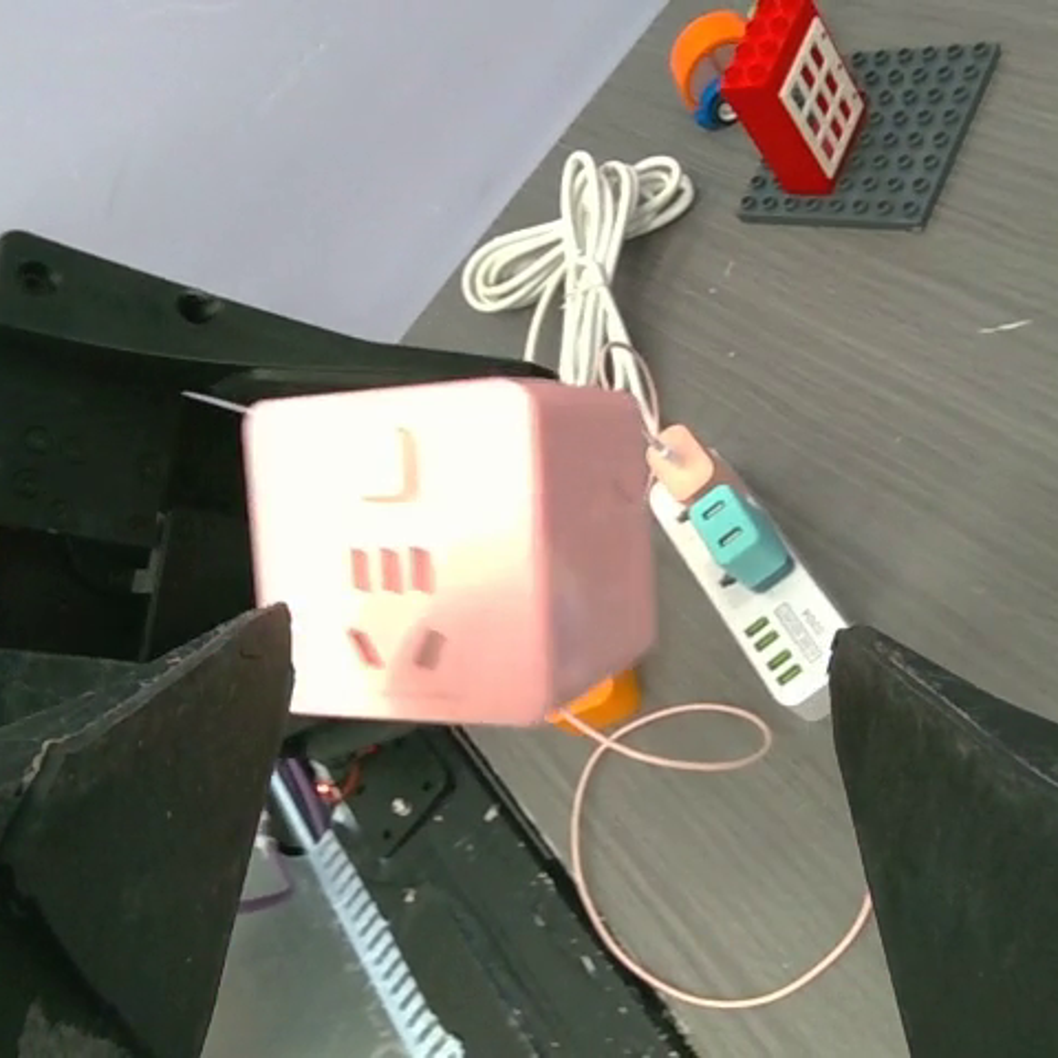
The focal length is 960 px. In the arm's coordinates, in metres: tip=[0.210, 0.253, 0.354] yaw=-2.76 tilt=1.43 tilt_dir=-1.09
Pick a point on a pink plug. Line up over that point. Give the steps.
Pink plug: at (450, 505)
Where the gripper would land: (1007, 908)
Offset right in the image ≈ -0.016 m
Offset up in the image ≈ 0.025 m
Image right, in the arm's axes = (cos(yaw), sin(yaw)) = (cos(-2.76), sin(-2.76)) = (-0.928, -0.372)
Image up, in the arm's axes = (-sin(yaw), cos(yaw)) = (0.372, -0.928)
Move = offset right · image right + offset up · image up = -0.016 · (-0.928, -0.372) + 0.025 · (0.372, -0.928) = (0.024, -0.017) m
Goal = tip + move = (0.210, 0.253) + (0.024, -0.017) = (0.234, 0.236) m
Length of the move = √(0.024² + (-0.017)²) = 0.029 m
Lined up to begin with (within 0.02 m)? 0.029 ≥ 0.02, so no
